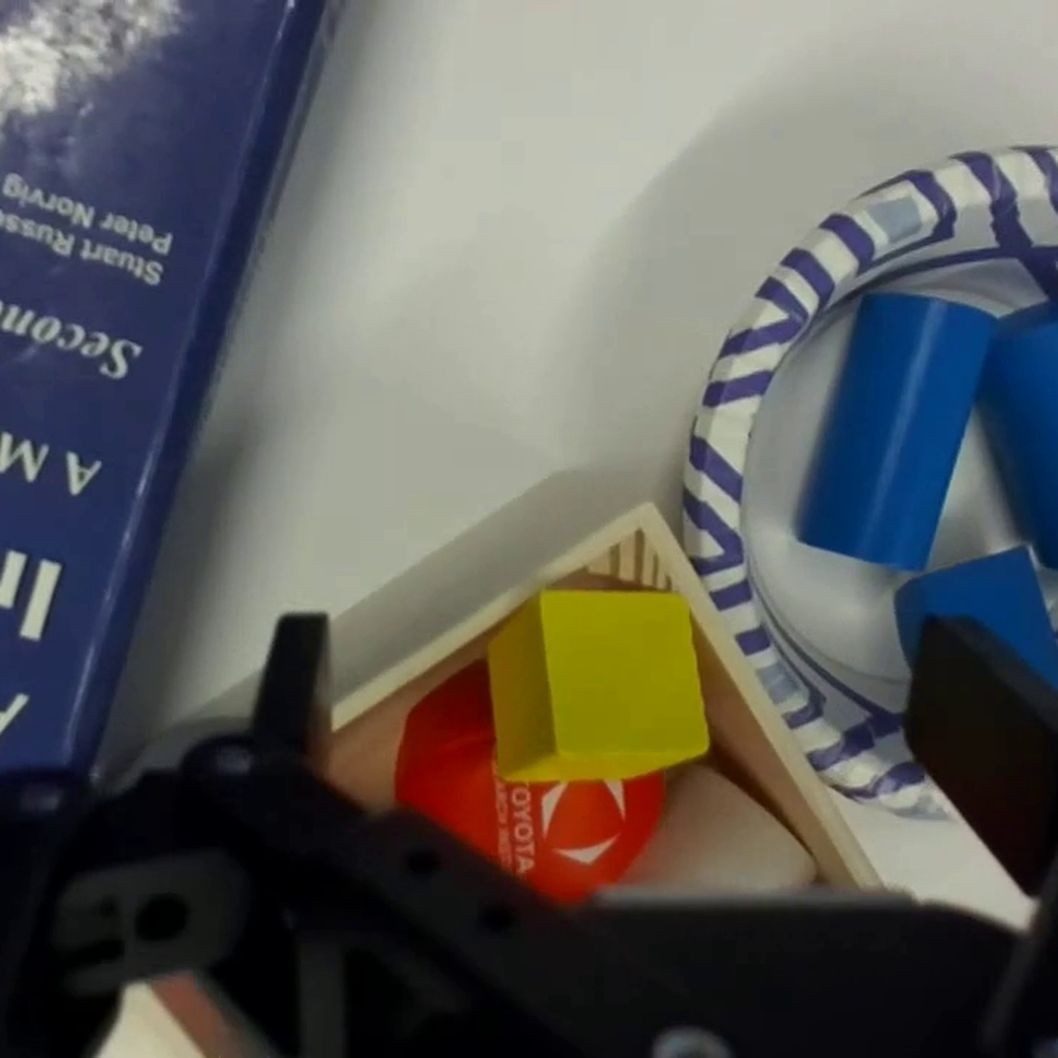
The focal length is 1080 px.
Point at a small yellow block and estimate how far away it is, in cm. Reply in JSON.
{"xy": [600, 717], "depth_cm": 20.1}
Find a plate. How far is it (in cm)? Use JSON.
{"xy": [1004, 229], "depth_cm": 24.0}
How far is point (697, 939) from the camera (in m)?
0.091
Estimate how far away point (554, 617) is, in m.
0.207
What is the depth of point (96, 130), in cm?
20.1
